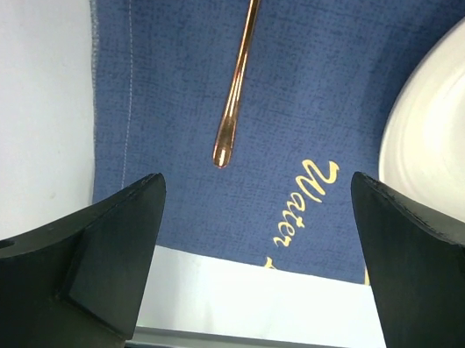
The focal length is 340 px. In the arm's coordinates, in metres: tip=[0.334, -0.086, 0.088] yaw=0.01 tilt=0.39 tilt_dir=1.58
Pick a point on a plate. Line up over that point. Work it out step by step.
Plate: pixel (455, 150)
Where the gripper would land: (257, 115)
Error right in the image ≈ 0.127 m
Error up in the image ≈ -0.023 m
Image right, in the arm's axes = (cos(yaw), sin(yaw)) = (cos(0.01), sin(0.01)) = (1.000, 0.010)
Image up, in the arm's axes = (-sin(yaw), cos(yaw)) = (-0.010, 1.000)
Move = error right · image right + error up · image up = 0.127 · (1.000, 0.010) + (-0.023) · (-0.010, 1.000) = (0.127, -0.022) m
New position = tip + move = (0.334, -0.086) + (0.127, -0.022) = (0.461, -0.108) m
Length of the move = √(0.127² + (-0.022)²) = 0.129 m
Lined up to begin with (within 0.02 m)? 0.129 ≥ 0.02, so no
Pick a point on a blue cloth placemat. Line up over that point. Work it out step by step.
Blue cloth placemat: pixel (360, 1)
Where the gripper would land: (257, 115)
Error right in the image ≈ 0.054 m
Error up in the image ≈ 0.066 m
Image right, in the arm's axes = (cos(yaw), sin(yaw)) = (cos(0.01), sin(0.01)) = (1.000, 0.010)
Image up, in the arm's axes = (-sin(yaw), cos(yaw)) = (-0.010, 1.000)
Move = error right · image right + error up · image up = 0.054 · (1.000, 0.010) + 0.066 · (-0.010, 1.000) = (0.053, 0.067) m
New position = tip + move = (0.334, -0.086) + (0.053, 0.067) = (0.387, -0.019) m
Length of the move = √(0.053² + 0.067²) = 0.085 m
Lined up to begin with (within 0.02 m)? 0.085 ≥ 0.02, so no
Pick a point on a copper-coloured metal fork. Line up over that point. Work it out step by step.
Copper-coloured metal fork: pixel (227, 128)
Where the gripper would land: (257, 115)
Error right in the image ≈ -0.019 m
Error up in the image ≈ -0.010 m
Image right, in the arm's axes = (cos(yaw), sin(yaw)) = (cos(0.01), sin(0.01)) = (1.000, 0.010)
Image up, in the arm's axes = (-sin(yaw), cos(yaw)) = (-0.010, 1.000)
Move = error right · image right + error up · image up = -0.019 · (1.000, 0.010) + (-0.010) · (-0.010, 1.000) = (-0.019, -0.010) m
New position = tip + move = (0.334, -0.086) + (-0.019, -0.010) = (0.315, -0.096) m
Length of the move = √((-0.019)² + (-0.010)²) = 0.021 m
Lined up to begin with (within 0.02 m)? 0.021 ≥ 0.02, so no
